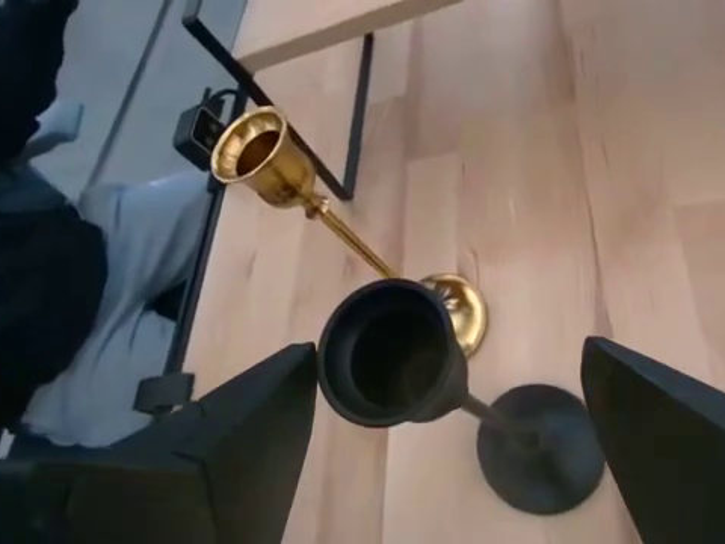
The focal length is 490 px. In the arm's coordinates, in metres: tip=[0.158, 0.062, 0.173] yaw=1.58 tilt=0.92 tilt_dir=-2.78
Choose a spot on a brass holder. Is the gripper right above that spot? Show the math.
Brass holder: pixel (265, 154)
Where the gripper would land: (573, 458)
Error right in the picture ≈ -0.072 m
Error up in the picture ≈ 0.088 m
Picture right, in the arm's axes = (cos(yaw), sin(yaw)) = (cos(1.58), sin(1.58)) = (-0.009, 1.000)
Picture up, in the arm's axes = (-sin(yaw), cos(yaw)) = (-1.000, -0.009)
Move = error right × picture right + error up × picture up = -0.072 × (-0.009, 1.000) + 0.088 × (-1.000, -0.009) = (-0.087, -0.073) m
Goal = tip + move = (0.158, 0.062) + (-0.087, -0.073) = (0.071, -0.011) m
Distance to move = √((-0.087)² + (-0.073)²) = 0.114 m
Lined up (within 0.02 m)? 0.114 ≥ 0.02, so no
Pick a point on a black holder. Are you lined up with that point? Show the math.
Black holder: pixel (390, 354)
Where the gripper would land: (573, 458)
Error right in the picture ≈ -0.021 m
Error up in the picture ≈ 0.006 m
Picture right, in the arm's axes = (cos(yaw), sin(yaw)) = (cos(1.58), sin(1.58)) = (-0.009, 1.000)
Picture up, in the arm's axes = (-sin(yaw), cos(yaw)) = (-1.000, -0.009)
Move = error right × picture right + error up × picture up = -0.021 × (-0.009, 1.000) + 0.006 × (-1.000, -0.009) = (-0.006, -0.021) m
Goal = tip + move = (0.158, 0.062) + (-0.006, -0.021) = (0.152, 0.041) m
Distance to move = √((-0.006)² + (-0.021)²) = 0.022 m
Lined up (within 0.02 m)? 0.022 ≥ 0.02, so no
